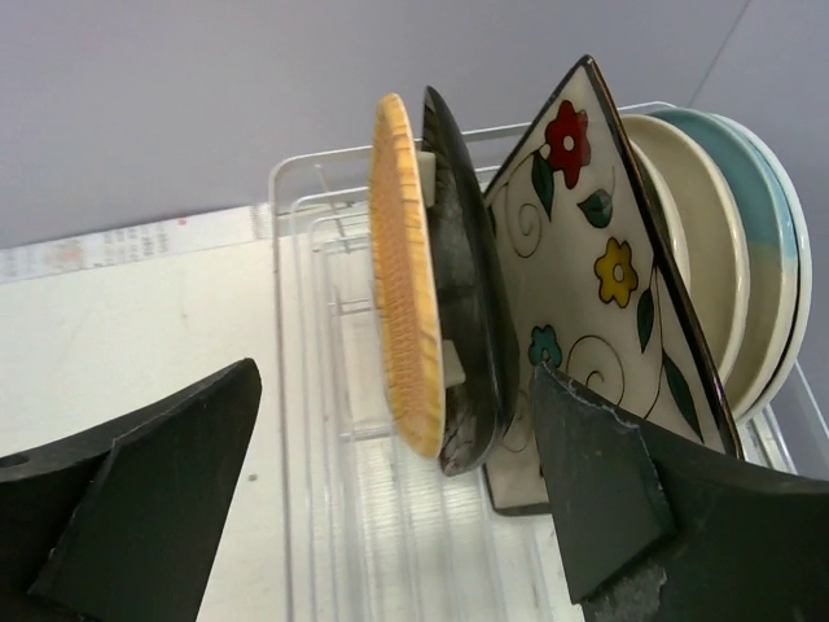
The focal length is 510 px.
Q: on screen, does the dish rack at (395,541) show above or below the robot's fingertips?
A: Below
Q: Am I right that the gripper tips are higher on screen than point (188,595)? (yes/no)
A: Yes
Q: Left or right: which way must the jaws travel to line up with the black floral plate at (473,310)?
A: right
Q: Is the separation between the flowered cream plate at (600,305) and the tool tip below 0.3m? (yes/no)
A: Yes
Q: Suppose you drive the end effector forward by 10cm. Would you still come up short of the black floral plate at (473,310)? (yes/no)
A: No
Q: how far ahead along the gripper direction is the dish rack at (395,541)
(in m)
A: 0.029
